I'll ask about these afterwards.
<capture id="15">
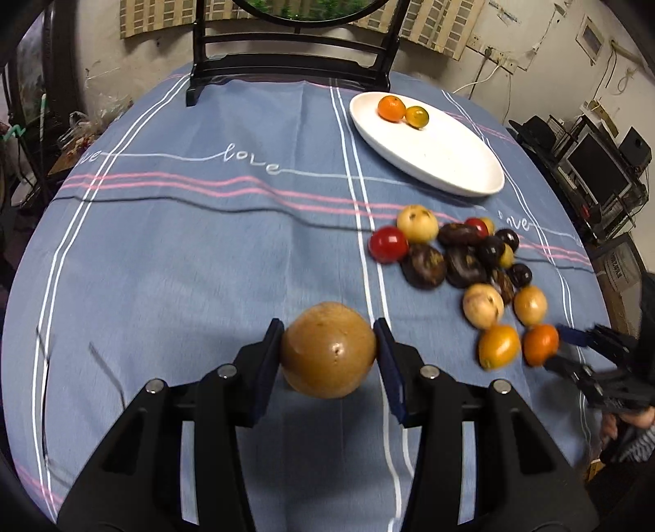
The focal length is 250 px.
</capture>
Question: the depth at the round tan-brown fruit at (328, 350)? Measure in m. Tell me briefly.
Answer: Roughly 0.096 m from the viewpoint.

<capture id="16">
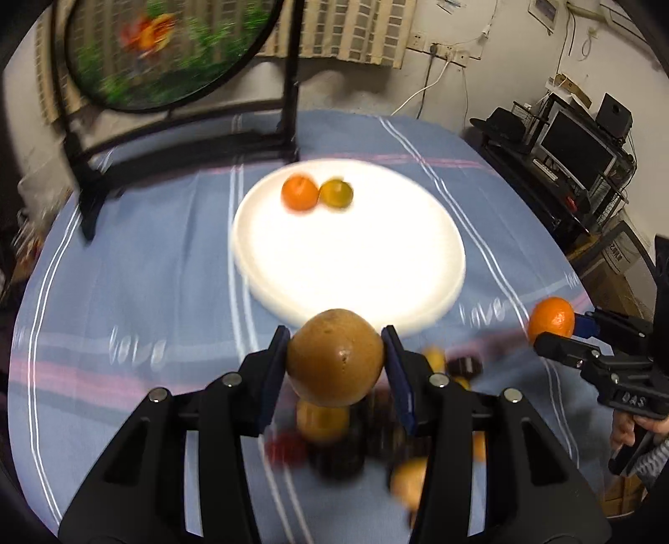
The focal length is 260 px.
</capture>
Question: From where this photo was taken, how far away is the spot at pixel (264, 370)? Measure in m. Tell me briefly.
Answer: Close to 0.086 m.

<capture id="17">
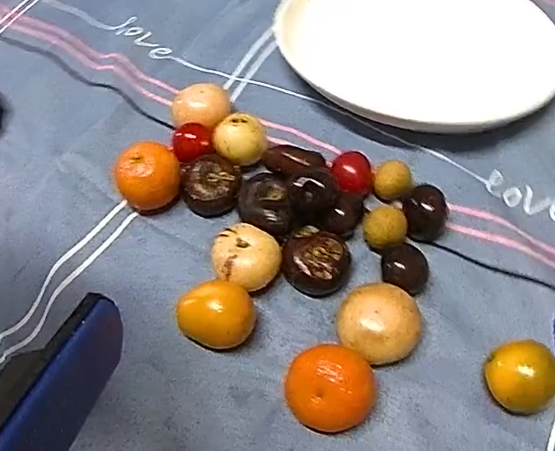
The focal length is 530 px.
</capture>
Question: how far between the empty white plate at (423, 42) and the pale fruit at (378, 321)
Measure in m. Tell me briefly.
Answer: Around 0.292 m, point to point.

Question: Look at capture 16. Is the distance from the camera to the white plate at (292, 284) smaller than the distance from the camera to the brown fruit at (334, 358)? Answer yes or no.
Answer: No

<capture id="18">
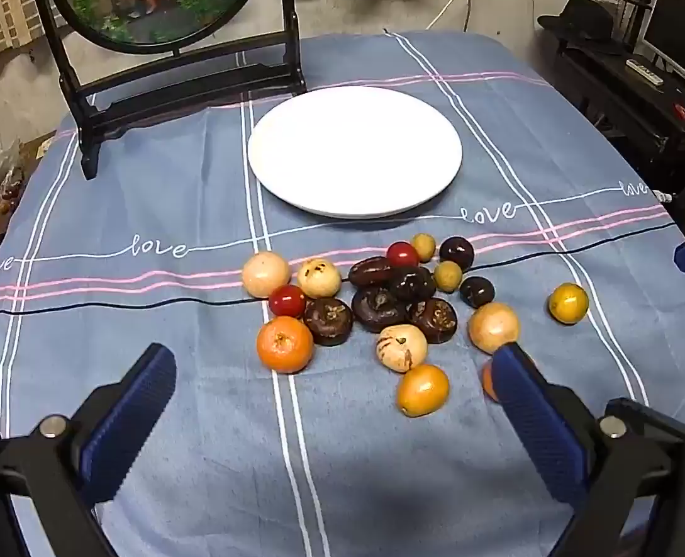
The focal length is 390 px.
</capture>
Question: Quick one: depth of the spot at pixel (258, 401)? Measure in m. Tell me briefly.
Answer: 0.300 m from the camera.

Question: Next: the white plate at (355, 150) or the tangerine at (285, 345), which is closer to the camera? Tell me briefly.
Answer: The tangerine is in front.

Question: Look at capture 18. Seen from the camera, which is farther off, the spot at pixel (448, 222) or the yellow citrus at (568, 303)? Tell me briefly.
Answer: Probably the spot at pixel (448, 222).

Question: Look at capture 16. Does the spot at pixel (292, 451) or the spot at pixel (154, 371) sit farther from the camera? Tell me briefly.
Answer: The spot at pixel (154, 371) is farther.

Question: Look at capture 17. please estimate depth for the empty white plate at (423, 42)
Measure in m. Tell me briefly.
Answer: That's 0.445 m.

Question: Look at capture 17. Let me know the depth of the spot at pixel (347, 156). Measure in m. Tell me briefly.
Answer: Around 0.343 m.

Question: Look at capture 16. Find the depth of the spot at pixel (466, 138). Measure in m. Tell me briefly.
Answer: Depth: 1.145 m.

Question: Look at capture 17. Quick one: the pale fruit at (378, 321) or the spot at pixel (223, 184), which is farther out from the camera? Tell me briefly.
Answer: The spot at pixel (223, 184) is the more distant one.

